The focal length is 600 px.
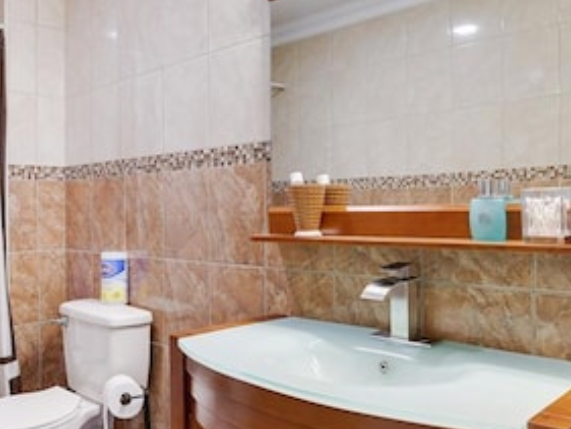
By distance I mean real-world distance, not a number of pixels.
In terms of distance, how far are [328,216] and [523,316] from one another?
0.51 metres

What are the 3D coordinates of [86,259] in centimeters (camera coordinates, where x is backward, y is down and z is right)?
(-255, 20, -88)

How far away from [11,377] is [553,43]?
2146 millimetres

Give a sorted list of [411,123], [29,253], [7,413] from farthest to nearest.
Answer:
[29,253]
[7,413]
[411,123]

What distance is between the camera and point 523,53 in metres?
1.43

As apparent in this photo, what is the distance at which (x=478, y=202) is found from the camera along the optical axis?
54.3 inches

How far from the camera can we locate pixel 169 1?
2.16 meters

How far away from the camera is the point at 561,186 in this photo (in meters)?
1.38

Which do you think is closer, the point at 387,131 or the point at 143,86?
the point at 387,131

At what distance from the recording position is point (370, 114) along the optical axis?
166 centimetres

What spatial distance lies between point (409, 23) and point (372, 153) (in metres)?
0.33

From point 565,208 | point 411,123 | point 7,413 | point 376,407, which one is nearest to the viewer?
point 376,407

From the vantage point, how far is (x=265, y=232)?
189 centimetres

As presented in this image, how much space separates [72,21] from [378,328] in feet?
6.36

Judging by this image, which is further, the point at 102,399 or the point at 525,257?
the point at 102,399

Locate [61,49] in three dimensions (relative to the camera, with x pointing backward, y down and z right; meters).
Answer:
(-2.65, -0.76, -1.04)

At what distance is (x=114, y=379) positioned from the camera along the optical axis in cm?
206

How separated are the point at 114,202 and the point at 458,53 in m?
1.45

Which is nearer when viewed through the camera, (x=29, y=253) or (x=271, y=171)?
(x=271, y=171)

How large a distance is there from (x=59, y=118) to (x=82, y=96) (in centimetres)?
18

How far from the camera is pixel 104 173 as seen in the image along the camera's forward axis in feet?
8.08

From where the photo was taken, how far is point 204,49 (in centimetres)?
204

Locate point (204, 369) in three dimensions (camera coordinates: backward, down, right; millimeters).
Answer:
(-1415, 363, -198)
